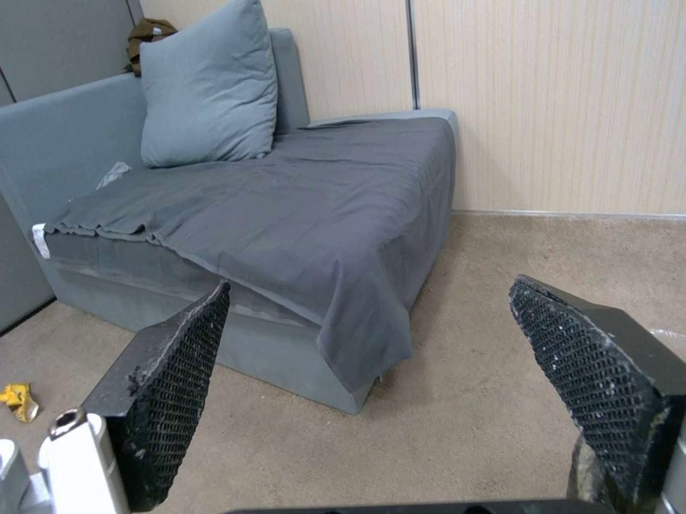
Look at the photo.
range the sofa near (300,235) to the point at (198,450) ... 403 mm
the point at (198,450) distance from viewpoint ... 717 mm
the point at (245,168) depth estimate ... 1004 mm
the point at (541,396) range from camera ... 647 mm
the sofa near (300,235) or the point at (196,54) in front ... the sofa near (300,235)
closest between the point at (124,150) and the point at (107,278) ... the point at (107,278)
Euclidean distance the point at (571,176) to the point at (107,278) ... 1317 mm
